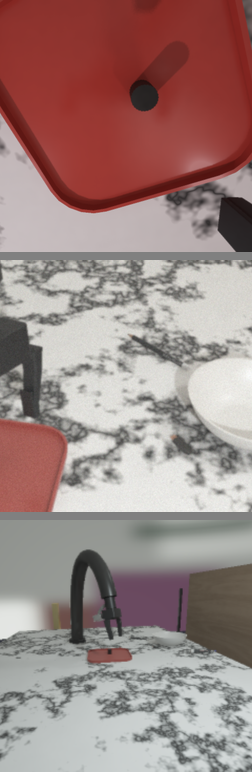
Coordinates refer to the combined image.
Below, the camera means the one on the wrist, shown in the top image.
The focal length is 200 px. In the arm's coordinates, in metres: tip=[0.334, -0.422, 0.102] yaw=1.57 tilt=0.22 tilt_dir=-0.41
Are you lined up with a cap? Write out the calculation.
Cap: pixel (143, 95)
Where the gripper would land: (109, 139)
Gap right in the image ≈ 0.022 m
Gap up in the image ≈ 0.042 m
Image right, in the arm's axes = (cos(yaw), sin(yaw)) = (cos(1.57), sin(1.57)) = (0.001, 1.000)
Image up, in the arm's axes = (-sin(yaw), cos(yaw)) = (-1.000, 0.001)
Move = gap right × image right + gap up × image up = 0.022 × (0.001, 1.000) + 0.042 × (-1.000, 0.001) = (-0.042, 0.022) m
New position = tip + move = (0.334, -0.422) + (-0.042, 0.022) = (0.292, -0.400) m
Distance to move = √((-0.042)² + 0.022²) = 0.047 m
Lined up (within 0.02 m)? 0.047 ≥ 0.02, so no
